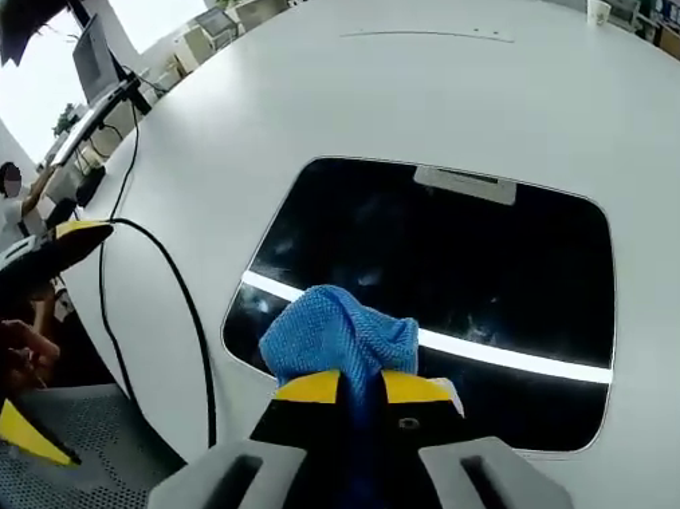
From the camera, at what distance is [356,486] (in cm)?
7.7

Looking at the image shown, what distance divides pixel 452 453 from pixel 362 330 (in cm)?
6.2

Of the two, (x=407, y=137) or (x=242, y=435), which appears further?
(x=407, y=137)

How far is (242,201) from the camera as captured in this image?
222 mm

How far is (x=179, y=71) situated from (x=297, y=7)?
4004 millimetres

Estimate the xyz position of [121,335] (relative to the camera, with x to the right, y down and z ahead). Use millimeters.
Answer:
(-201, 76, 194)

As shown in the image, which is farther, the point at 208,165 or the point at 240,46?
the point at 240,46

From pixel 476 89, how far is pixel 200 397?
354 millimetres

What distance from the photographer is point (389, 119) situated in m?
0.226

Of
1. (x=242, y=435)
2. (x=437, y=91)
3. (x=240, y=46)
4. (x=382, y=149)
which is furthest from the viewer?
(x=240, y=46)

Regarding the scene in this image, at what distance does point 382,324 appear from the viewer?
0.370 ft

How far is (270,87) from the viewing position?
1.094 feet

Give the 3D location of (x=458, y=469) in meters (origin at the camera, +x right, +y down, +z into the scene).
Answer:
(0.028, 0.052, 0.049)

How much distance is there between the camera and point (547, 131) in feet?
0.578

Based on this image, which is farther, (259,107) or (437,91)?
(259,107)

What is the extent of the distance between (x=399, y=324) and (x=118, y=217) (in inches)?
14.88

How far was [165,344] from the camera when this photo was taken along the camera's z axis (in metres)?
0.175

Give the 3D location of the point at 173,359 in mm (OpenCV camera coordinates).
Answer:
(-119, 76, 167)

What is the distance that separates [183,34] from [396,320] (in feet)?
15.235

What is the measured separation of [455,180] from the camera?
171 mm

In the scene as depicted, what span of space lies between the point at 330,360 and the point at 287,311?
0.096 feet

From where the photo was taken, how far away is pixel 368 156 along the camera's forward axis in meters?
0.208

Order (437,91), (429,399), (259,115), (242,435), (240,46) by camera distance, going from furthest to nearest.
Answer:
(240,46) → (259,115) → (437,91) → (242,435) → (429,399)
